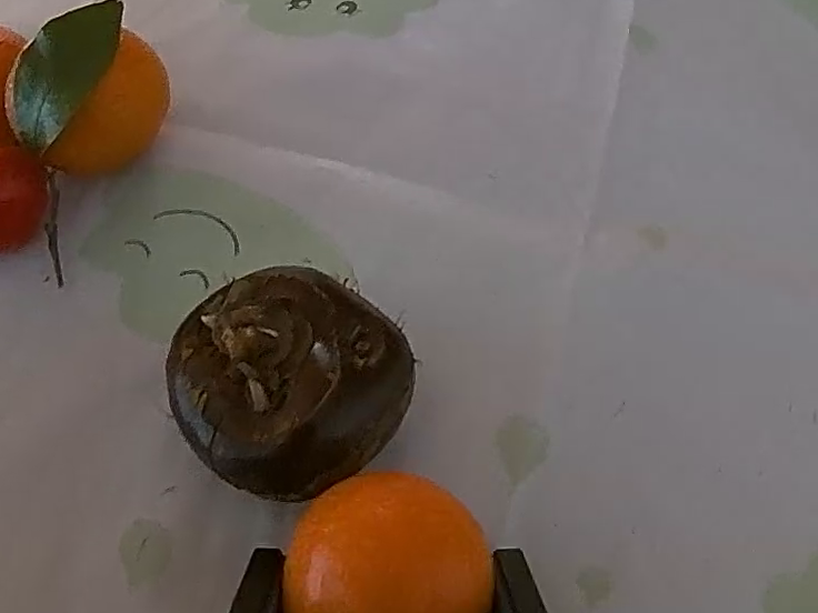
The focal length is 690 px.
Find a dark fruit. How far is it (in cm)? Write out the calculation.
Location: (286, 370)
Endpoints: (211, 470), (358, 294)
Apparent span = sqrt((358 - 211)^2 + (470 - 294)^2) = 229 px
Real span: about 4.1 cm
Depth = focal length * real span / apparent span = 690 * 4.1 / 229 = 12.4 cm
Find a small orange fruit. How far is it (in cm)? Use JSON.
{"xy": [119, 120], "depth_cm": 13.9}
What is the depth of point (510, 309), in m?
0.144
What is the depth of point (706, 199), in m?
0.154
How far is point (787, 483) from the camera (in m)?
0.129
